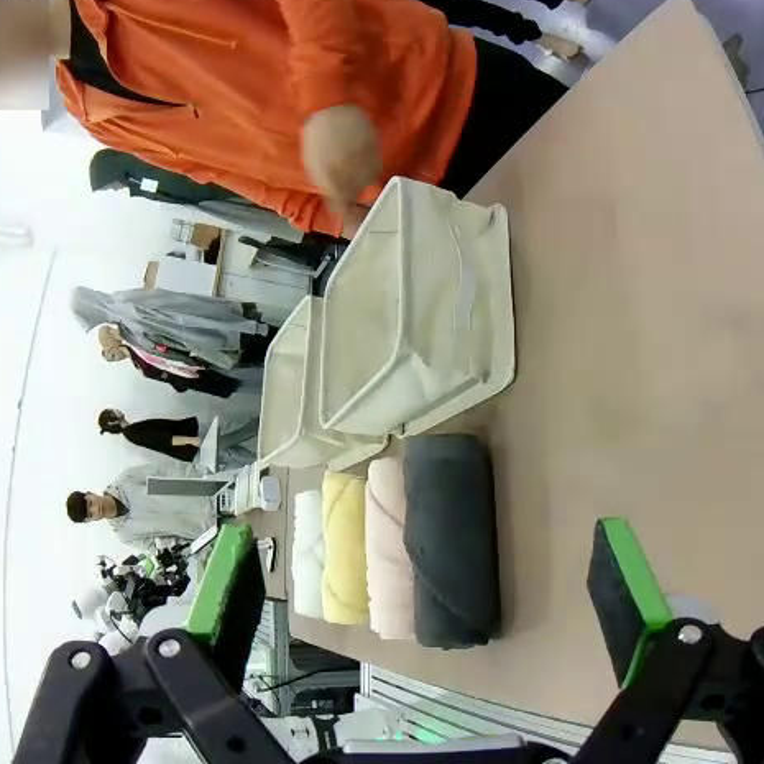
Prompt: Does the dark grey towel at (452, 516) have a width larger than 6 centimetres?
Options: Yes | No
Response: Yes

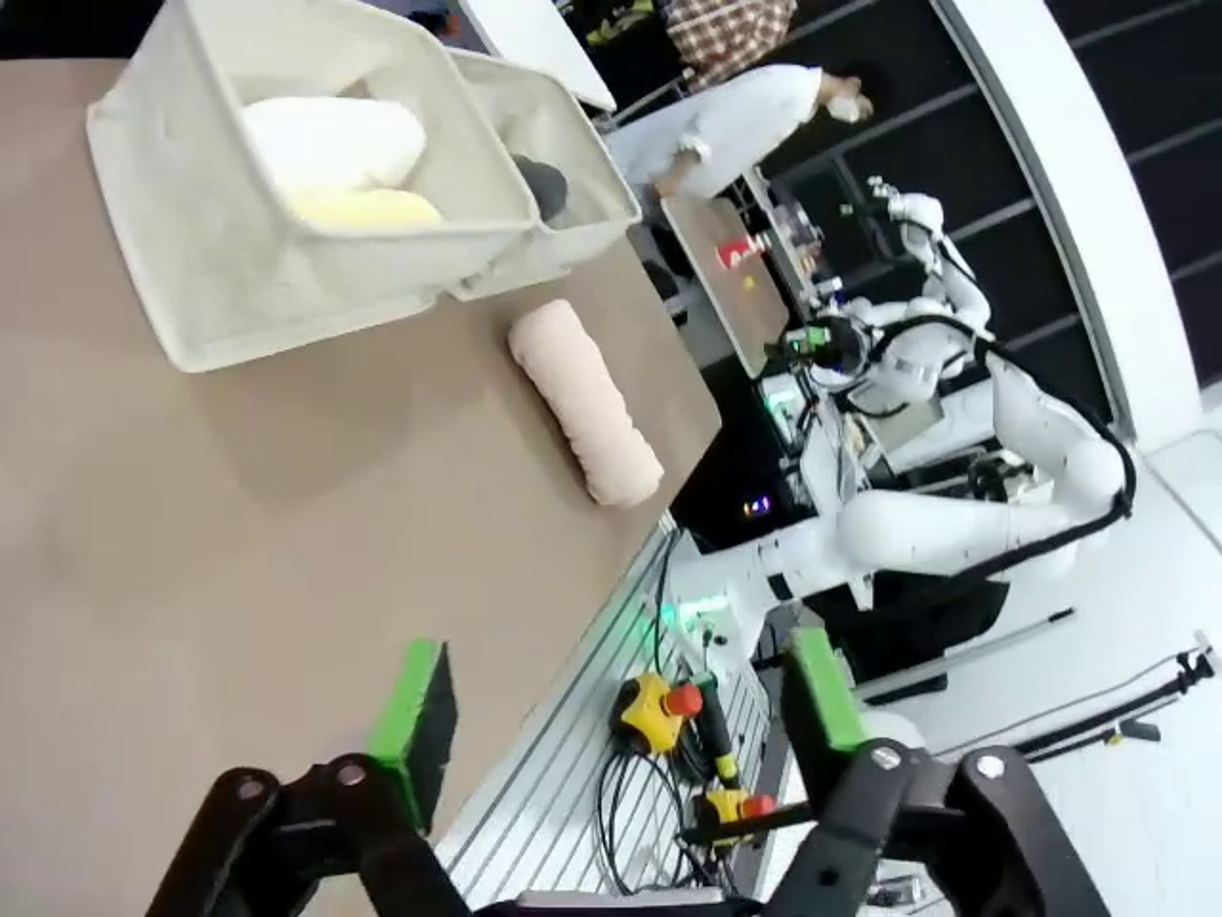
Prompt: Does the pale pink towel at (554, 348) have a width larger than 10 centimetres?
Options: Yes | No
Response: No

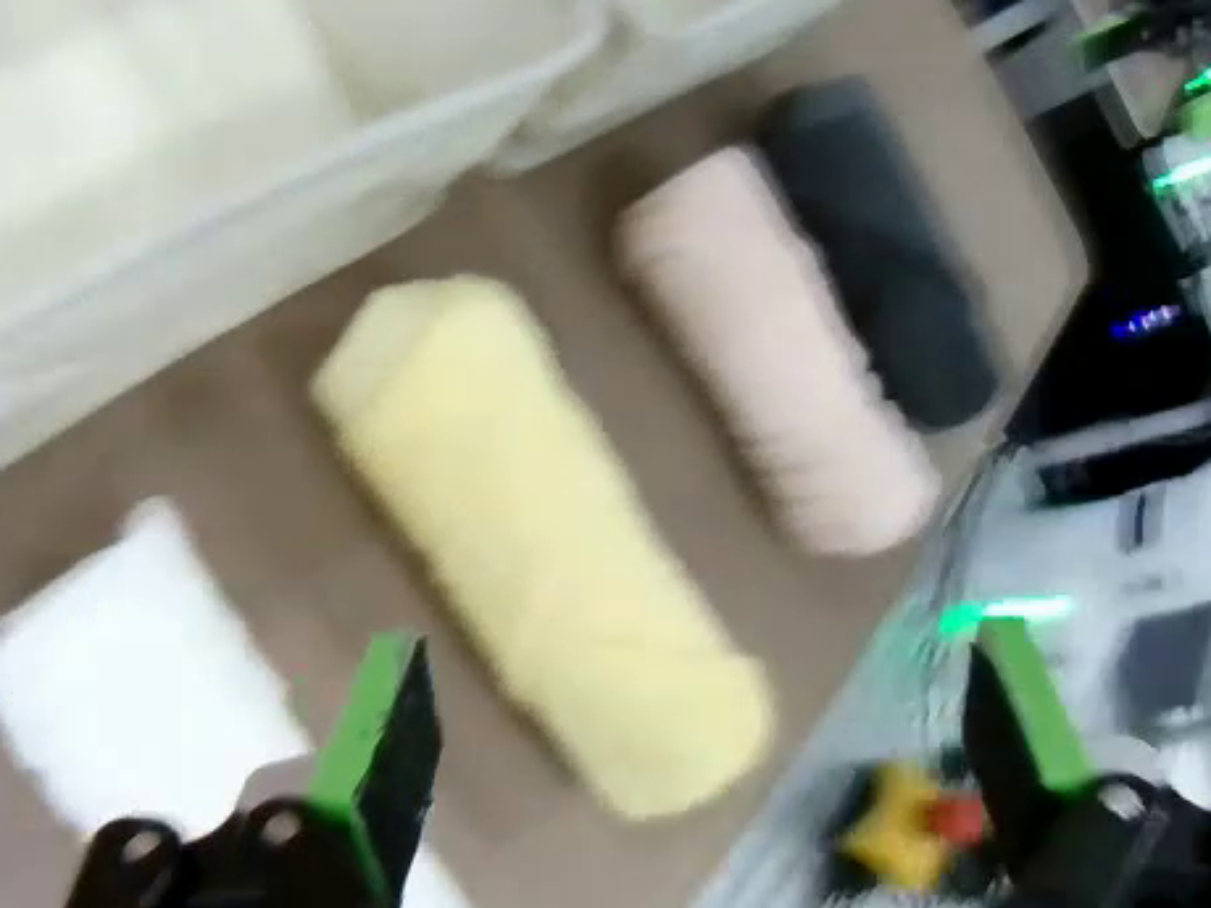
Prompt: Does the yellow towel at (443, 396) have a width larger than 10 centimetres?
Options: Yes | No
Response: No

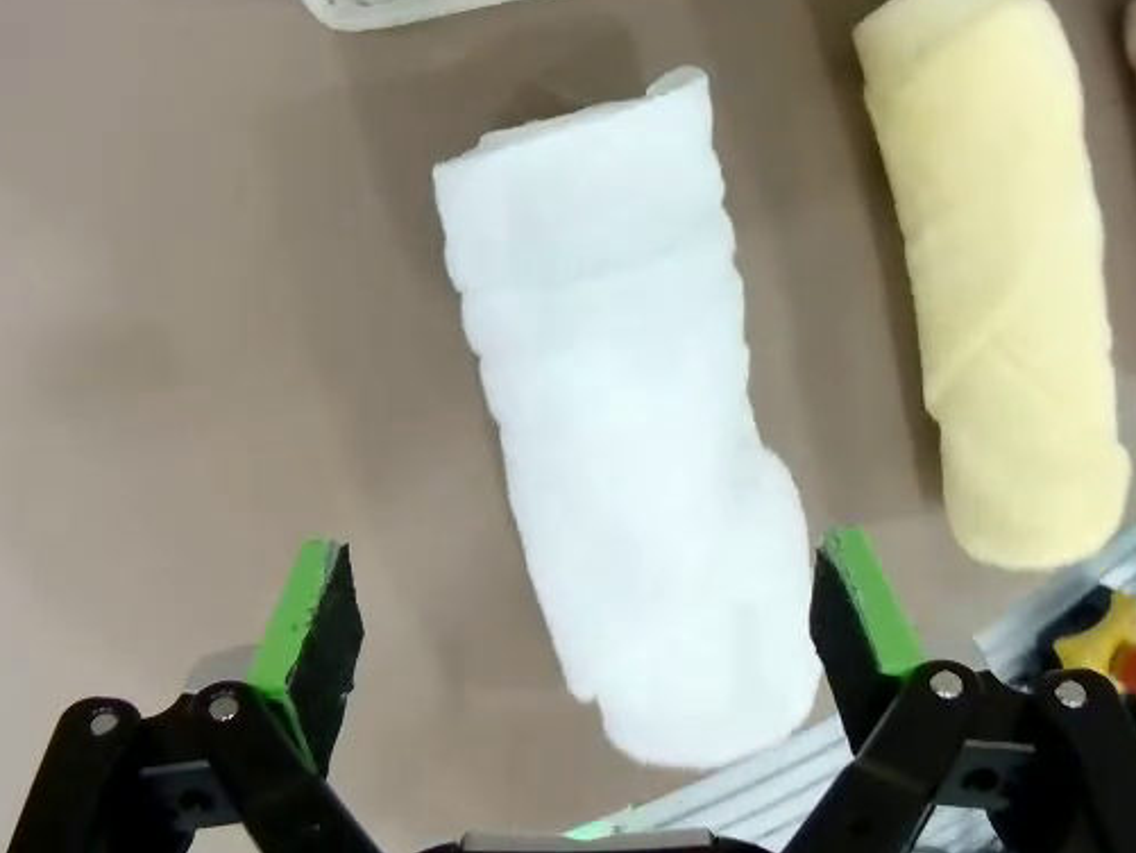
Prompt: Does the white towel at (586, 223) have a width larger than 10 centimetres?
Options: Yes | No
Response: No

